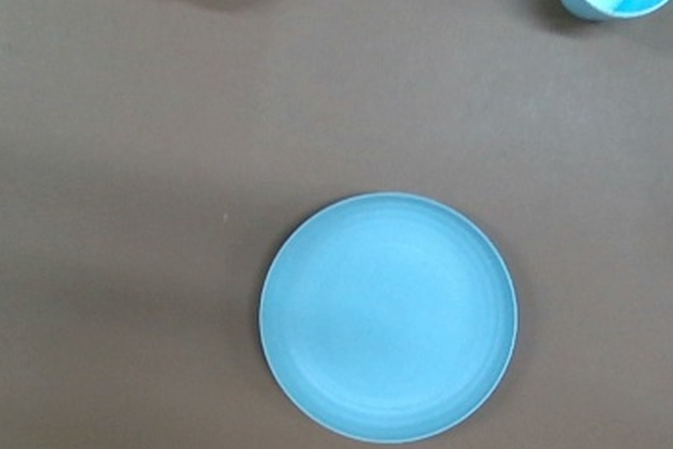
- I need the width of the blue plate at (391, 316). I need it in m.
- Close to 0.199 metres.
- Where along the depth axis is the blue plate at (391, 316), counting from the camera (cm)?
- Somewhere near 57.6 centimetres.
